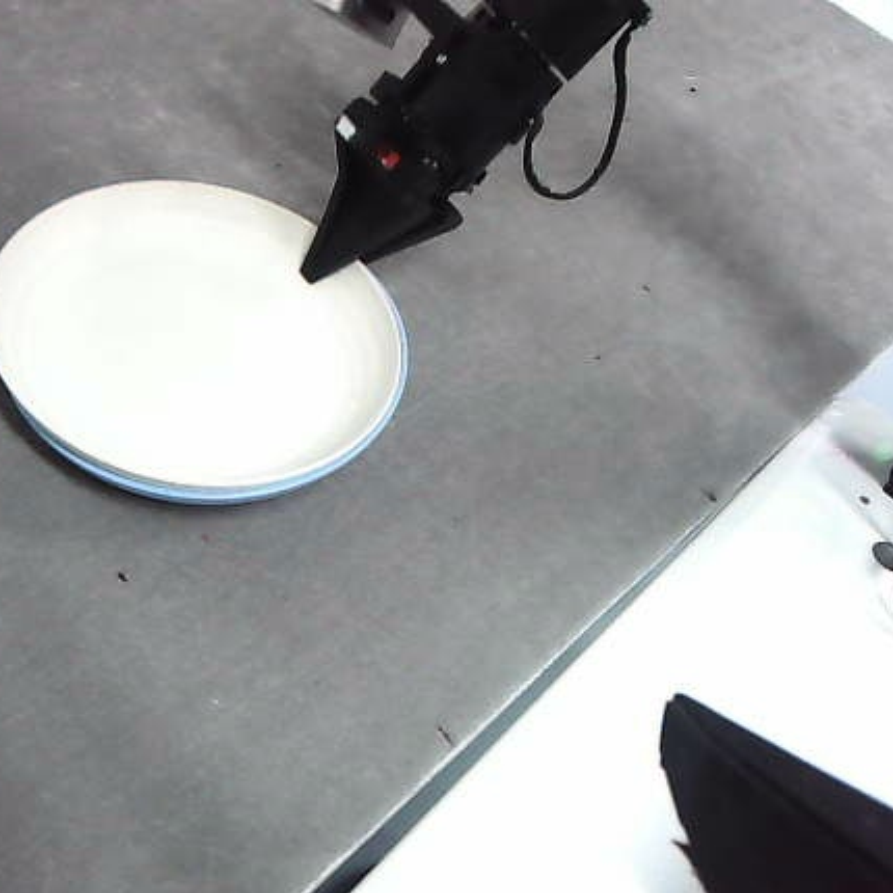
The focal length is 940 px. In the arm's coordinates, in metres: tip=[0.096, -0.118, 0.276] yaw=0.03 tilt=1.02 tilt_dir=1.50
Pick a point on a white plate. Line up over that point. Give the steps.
White plate: at (181, 335)
Going straight down, the gripper lands: below the picture
Offset right in the picture: about -0.035 m
Offset up in the picture: about 0.307 m
Picture right, in the arm's axes = (cos(yaw), sin(yaw)) = (cos(0.03), sin(0.03)) = (1.000, 0.030)
Picture up, in the arm's axes = (-sin(yaw), cos(yaw)) = (-0.030, 1.000)
Move = offset right * picture right + offset up * picture up = -0.035 * (1.000, 0.030) + 0.307 * (-0.030, 1.000) = (-0.044, 0.306) m
Target = tip + move = (0.096, -0.118) + (-0.044, 0.306) = (0.052, 0.188) m
Length of the move = sqrt((-0.044)^2 + 0.306^2) = 0.309 m
Lined up before the move (within 0.02 m)? 0.309 >= 0.02, so no
